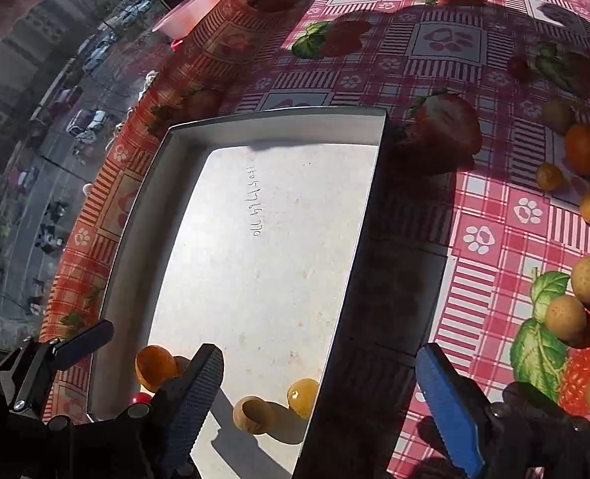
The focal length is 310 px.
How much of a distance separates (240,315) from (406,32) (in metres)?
0.307

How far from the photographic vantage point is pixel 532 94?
17.1cm

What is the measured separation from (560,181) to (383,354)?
0.521ft

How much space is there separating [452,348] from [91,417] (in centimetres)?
30.5

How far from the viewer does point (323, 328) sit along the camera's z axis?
7.09 inches

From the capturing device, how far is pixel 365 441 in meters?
0.147

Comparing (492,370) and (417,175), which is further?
(417,175)

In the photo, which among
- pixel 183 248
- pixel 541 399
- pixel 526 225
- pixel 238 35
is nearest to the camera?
pixel 541 399

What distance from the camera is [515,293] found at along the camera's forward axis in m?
0.140

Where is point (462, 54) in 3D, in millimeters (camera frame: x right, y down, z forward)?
(144, -172, 209)

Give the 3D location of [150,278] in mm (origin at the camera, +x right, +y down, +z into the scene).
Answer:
(-133, 33, 258)

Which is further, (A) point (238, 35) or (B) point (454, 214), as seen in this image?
(A) point (238, 35)

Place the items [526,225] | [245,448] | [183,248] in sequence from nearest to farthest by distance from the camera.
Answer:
1. [526,225]
2. [245,448]
3. [183,248]

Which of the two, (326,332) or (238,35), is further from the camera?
(238,35)

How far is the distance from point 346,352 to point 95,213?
0.273m

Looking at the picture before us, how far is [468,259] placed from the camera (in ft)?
0.524

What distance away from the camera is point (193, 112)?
31.5cm

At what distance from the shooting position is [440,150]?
0.190 meters

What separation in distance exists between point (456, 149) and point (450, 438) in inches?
7.14

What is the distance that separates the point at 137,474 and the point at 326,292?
0.499ft

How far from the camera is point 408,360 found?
155 mm

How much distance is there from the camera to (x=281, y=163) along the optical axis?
236 mm

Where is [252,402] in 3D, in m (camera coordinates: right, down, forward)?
(-0.027, 0.097, 0.165)
